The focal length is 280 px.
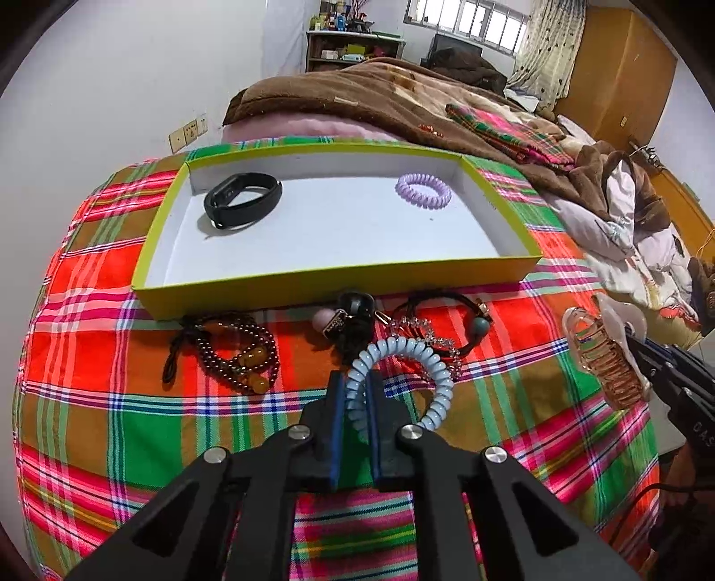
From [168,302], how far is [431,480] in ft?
0.489

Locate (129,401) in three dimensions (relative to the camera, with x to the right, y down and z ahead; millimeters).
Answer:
(-129, 54, 113)

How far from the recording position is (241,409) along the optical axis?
126mm

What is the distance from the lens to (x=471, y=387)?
5.71 inches

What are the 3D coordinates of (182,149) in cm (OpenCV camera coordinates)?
(-71.1, -66.1, 84.3)

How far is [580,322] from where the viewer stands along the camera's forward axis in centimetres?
12.0

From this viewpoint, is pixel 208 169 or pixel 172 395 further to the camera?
pixel 208 169

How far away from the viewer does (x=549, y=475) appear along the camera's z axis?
0.116 metres

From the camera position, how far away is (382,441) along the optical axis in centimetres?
7.6

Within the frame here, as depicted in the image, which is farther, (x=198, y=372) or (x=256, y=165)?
(x=256, y=165)

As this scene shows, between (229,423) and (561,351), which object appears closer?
(229,423)

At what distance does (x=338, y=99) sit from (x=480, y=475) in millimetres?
497

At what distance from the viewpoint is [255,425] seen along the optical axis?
0.402 ft

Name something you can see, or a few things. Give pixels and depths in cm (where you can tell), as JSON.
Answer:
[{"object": "pale blue coil hair tie", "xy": [440, 371]}, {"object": "white wall", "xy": [112, 90]}, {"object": "dark beaded bracelet", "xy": [237, 358]}, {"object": "black wristband", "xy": [244, 199]}, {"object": "yellow-green tray", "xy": [313, 286], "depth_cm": 14.6}, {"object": "cord bracelet", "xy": [481, 324]}]

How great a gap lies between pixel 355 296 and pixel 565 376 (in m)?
0.167

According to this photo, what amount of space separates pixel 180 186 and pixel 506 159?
21.53 inches

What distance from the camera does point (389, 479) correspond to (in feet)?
0.212

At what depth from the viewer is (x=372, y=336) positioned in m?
0.149
